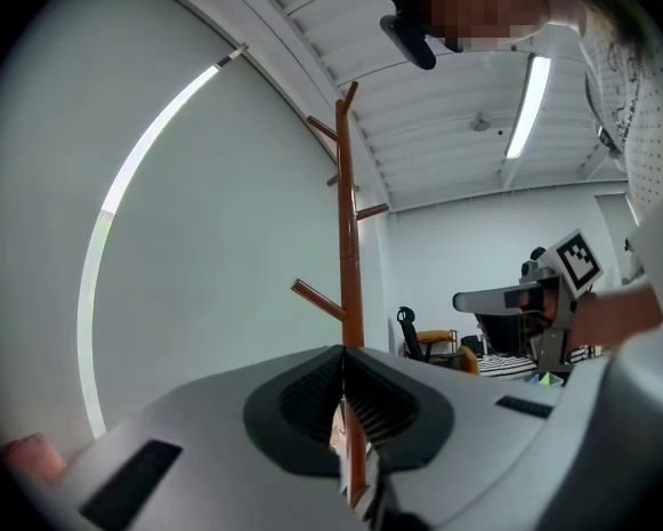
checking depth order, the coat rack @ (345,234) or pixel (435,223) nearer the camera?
The coat rack @ (345,234).

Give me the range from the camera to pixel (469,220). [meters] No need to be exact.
~2.09 meters.

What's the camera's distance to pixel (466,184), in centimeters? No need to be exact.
~208 centimeters.

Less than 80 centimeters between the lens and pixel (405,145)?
No.

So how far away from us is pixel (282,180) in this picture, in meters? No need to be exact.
~0.88 meters.

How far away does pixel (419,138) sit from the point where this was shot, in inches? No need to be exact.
~60 inches.

